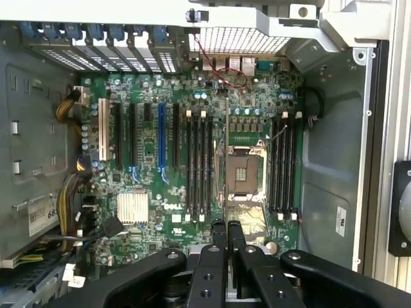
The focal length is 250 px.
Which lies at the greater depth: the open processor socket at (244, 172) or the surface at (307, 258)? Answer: The open processor socket at (244, 172)
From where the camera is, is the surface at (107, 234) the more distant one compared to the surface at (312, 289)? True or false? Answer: True
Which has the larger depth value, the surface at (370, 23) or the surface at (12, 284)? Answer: The surface at (12, 284)
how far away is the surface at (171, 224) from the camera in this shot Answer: Approximately 15 inches
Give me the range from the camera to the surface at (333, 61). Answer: Approximately 10 inches
